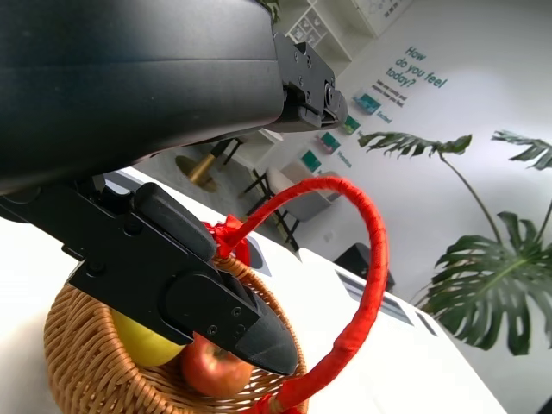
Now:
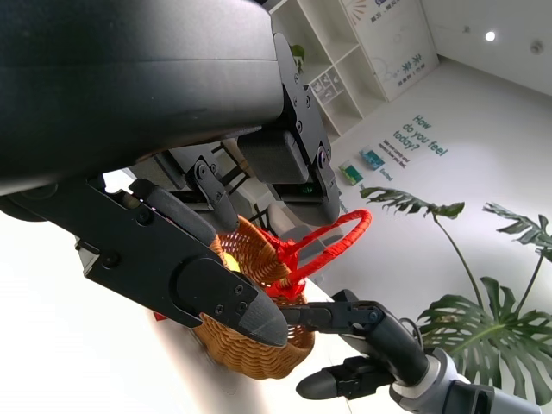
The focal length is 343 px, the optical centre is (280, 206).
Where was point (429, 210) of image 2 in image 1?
[435, 149]
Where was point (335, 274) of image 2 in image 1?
[345, 228]
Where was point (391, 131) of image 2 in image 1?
[383, 69]
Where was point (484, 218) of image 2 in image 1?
[494, 148]
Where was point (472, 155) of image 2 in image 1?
[473, 82]
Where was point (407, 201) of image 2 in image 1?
[410, 143]
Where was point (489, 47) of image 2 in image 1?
out of view
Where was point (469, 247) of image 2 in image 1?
[481, 181]
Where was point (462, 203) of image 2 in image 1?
[469, 136]
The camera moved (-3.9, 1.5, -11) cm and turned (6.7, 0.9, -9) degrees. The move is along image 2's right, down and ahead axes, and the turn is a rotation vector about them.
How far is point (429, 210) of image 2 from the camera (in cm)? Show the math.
Match in image 1: (435, 149)
Lens distortion: small
With the camera's turn undone = (435, 149) rotated by (-6.7, -0.9, 9) degrees = (431, 214)
Shift in y = 214 - 210 = 4 px, too small to triangulate
Estimated depth ≈ 202.6 cm
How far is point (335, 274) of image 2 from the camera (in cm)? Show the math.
Match in image 1: (345, 228)
Lens distortion: small
With the camera's turn undone = (345, 228) rotated by (-6.7, -0.9, 9) degrees = (333, 278)
Shift in y = 278 - 274 = 4 px, too small to triangulate
Estimated depth ≈ 319.1 cm
